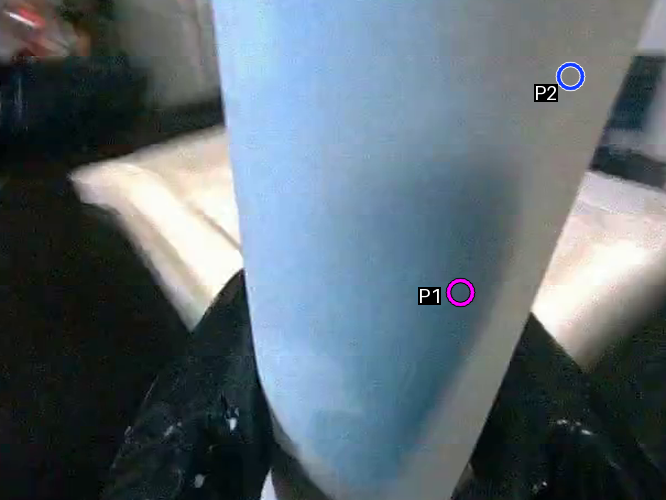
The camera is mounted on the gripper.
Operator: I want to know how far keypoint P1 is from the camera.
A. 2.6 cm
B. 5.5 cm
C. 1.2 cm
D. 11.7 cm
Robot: B
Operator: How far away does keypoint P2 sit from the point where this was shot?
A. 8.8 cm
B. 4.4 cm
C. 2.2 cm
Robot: B
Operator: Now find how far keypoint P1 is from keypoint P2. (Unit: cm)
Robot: 2.7 cm.
